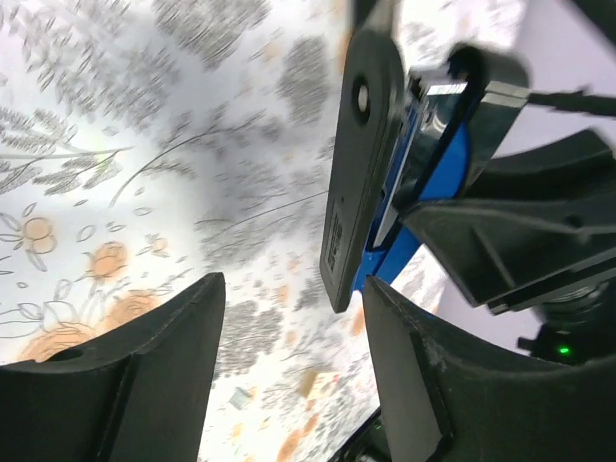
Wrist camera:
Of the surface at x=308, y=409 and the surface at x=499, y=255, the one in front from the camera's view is the surface at x=499, y=255.
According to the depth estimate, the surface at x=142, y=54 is 0.182 m from the camera.
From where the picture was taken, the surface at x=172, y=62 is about 0.195 m away.
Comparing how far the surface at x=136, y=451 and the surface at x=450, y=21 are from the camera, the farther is the surface at x=450, y=21.
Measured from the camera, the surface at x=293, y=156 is 0.294 m away.
